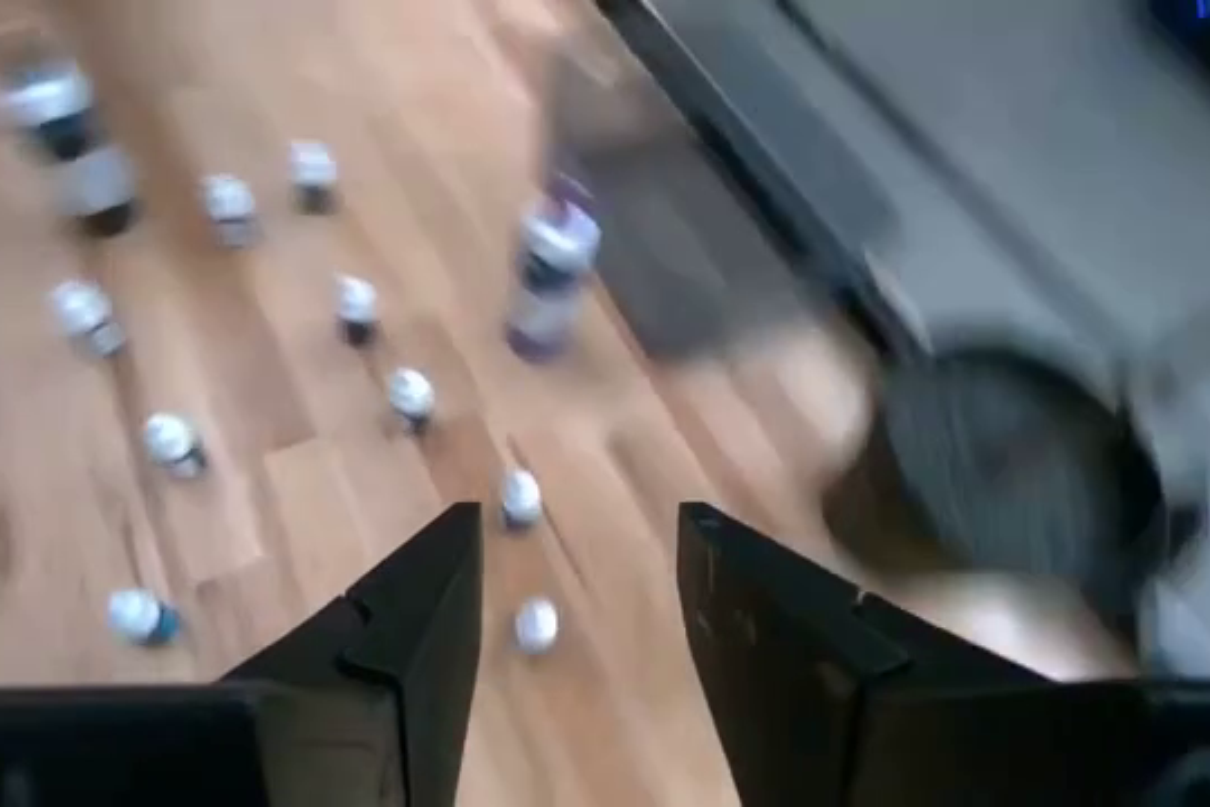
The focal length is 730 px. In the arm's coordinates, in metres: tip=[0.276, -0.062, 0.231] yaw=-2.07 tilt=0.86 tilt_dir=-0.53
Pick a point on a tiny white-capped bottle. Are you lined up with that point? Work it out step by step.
Tiny white-capped bottle: at (171, 438)
Going straight down, the gripper lands at: (522, 711)
Error right in the image ≈ -0.160 m
Error up in the image ≈ 0.108 m
Image right, in the arm's axes = (cos(yaw), sin(yaw)) = (cos(-2.07), sin(-2.07)) = (-0.479, -0.878)
Image up, in the arm's axes = (-sin(yaw), cos(yaw)) = (0.878, -0.479)
Move = error right × image right + error up × image up = -0.160 × (-0.479, -0.878) + 0.108 × (0.878, -0.479) = (0.171, 0.089) m
Goal = tip + move = (0.276, -0.062) + (0.171, 0.089) = (0.447, 0.027) m
Distance to move = √(0.171² + 0.089²) = 0.193 m
Lined up (within 0.02 m)? 0.193 ≥ 0.02, so no
